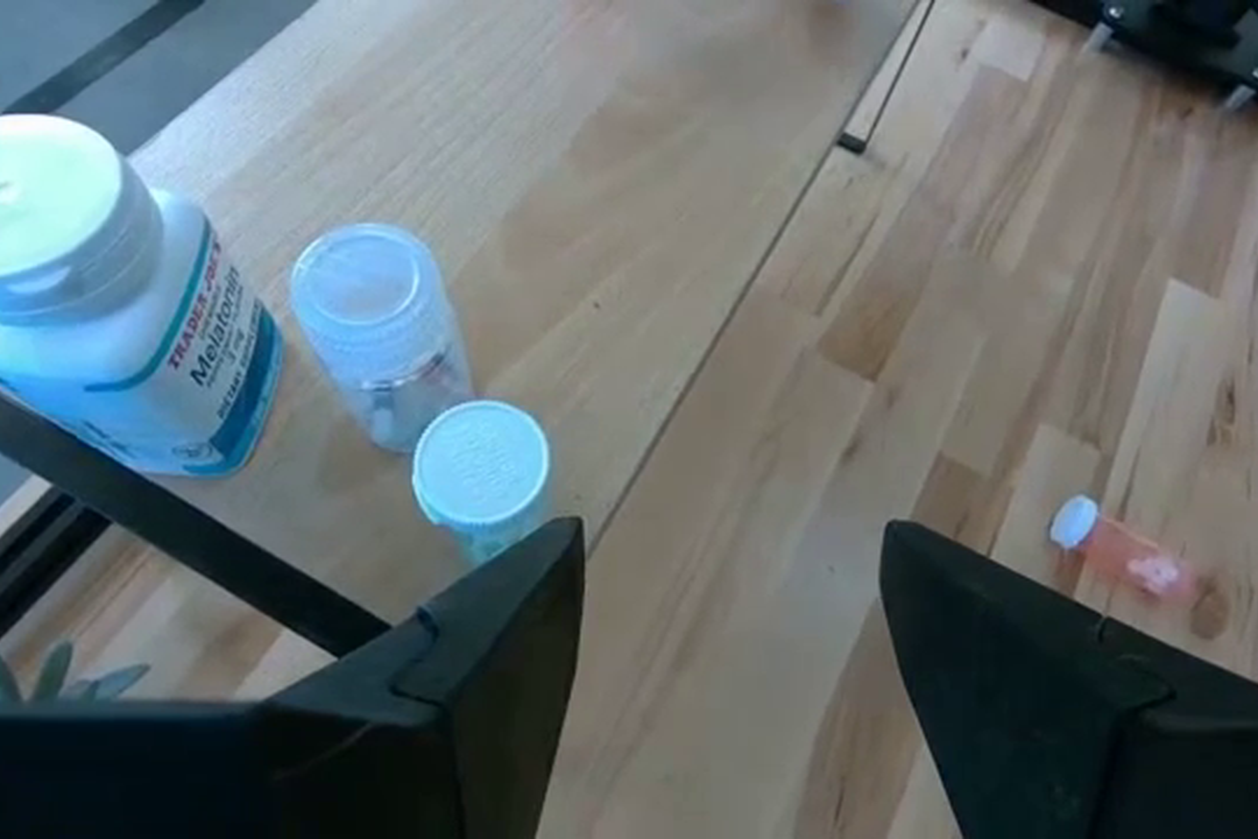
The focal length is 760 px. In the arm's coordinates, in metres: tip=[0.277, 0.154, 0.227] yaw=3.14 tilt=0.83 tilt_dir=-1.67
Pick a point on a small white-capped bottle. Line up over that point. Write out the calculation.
Small white-capped bottle: at (117, 327)
Going straight down, the gripper lands at: (650, 726)
Gap right in the picture ≈ -0.119 m
Gap up in the picture ≈ 0.053 m
Picture right, in the arm's axes = (cos(yaw), sin(yaw)) = (cos(3.14), sin(3.14)) = (-1.000, 0.002)
Picture up, in the arm's axes = (-sin(yaw), cos(yaw)) = (-0.002, -1.000)
Move = gap right · picture right + gap up · picture up = -0.119 · (-1.000, 0.002) + 0.053 · (-0.002, -1.000) = (0.119, -0.053) m
New position = tip + move = (0.277, 0.154) + (0.119, -0.053) = (0.396, 0.101) m
Distance to move = √(0.119² + (-0.053)²) = 0.130 m
Lined up to begin with (within 0.02 m)? 0.130 ≥ 0.02, so no
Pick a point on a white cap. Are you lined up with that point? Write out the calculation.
White cap: at (483, 443)
Going straight down, the gripper lands at: (650, 726)
Gap right in the picture ≈ -0.045 m
Gap up in the picture ≈ 0.032 m
Picture right, in the arm's axes = (cos(yaw), sin(yaw)) = (cos(3.14), sin(3.14)) = (-1.000, 0.002)
Picture up, in the arm's axes = (-sin(yaw), cos(yaw)) = (-0.002, -1.000)
Move = gap right · picture right + gap up · picture up = -0.045 · (-1.000, 0.002) + 0.032 · (-0.002, -1.000) = (0.045, -0.032) m
New position = tip + move = (0.277, 0.154) + (0.045, -0.032) = (0.322, 0.122) m
Distance to move = √(0.045² + (-0.032)²) = 0.055 m
Lined up (within 0.02 m)? 0.055 ≥ 0.02, so no
